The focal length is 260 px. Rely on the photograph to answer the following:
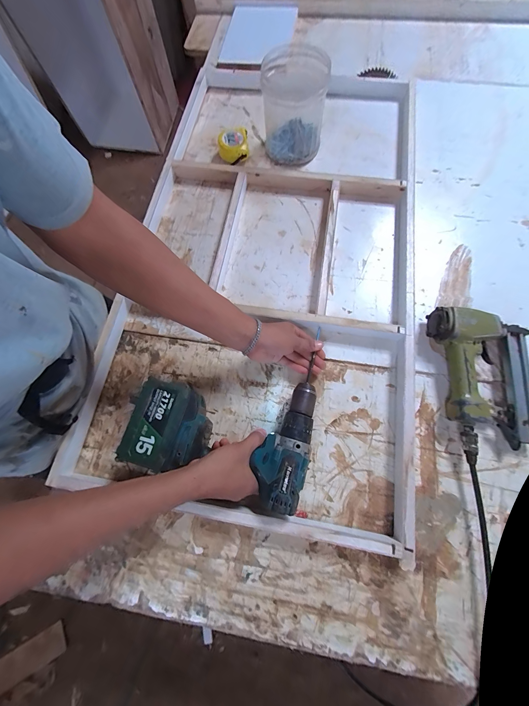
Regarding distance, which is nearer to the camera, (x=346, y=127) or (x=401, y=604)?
(x=401, y=604)

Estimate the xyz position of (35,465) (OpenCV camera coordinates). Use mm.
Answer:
(-356, 175, 410)

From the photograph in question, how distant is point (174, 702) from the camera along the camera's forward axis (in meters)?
1.01

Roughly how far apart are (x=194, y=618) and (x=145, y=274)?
0.50 meters

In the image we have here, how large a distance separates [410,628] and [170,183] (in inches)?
38.67

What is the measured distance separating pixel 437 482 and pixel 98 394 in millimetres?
625

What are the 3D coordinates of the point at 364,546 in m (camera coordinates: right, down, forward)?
(0.146, 0.284, 0.386)

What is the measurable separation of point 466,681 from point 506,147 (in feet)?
3.45

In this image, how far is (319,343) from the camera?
18.94 inches

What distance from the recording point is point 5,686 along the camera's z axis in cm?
104.2

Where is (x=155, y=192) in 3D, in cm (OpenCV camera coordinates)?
(-27.3, -40.2, 66.0)

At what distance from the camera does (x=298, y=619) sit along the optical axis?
38.9 cm

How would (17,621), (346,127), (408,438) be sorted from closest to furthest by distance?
(408,438), (346,127), (17,621)

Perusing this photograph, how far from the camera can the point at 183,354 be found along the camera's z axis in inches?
20.75

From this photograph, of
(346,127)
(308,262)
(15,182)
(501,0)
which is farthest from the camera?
(501,0)

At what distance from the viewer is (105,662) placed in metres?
1.04

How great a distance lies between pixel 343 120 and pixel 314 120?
17.0cm

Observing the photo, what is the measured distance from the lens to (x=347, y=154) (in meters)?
0.69

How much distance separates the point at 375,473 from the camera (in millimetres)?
445

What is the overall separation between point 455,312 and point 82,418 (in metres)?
0.69

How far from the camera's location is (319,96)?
0.61 metres

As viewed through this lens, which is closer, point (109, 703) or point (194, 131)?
point (194, 131)

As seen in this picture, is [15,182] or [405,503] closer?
[15,182]
